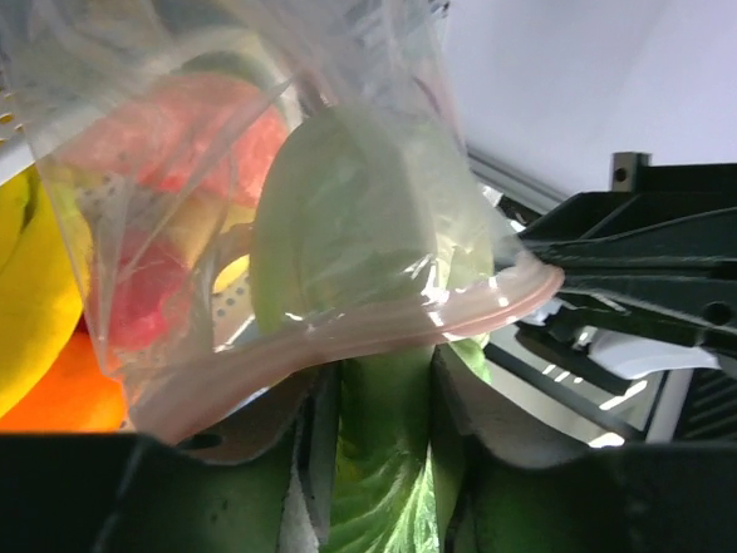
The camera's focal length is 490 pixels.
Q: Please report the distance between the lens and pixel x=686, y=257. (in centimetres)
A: 15.8 centimetres
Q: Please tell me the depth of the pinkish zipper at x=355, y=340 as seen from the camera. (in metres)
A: 0.113 metres
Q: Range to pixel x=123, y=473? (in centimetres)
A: 3.7 centimetres
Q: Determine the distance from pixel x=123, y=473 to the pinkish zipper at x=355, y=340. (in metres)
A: 0.078 metres
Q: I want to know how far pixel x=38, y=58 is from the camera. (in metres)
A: 0.208 metres
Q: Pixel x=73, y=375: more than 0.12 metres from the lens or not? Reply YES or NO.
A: YES
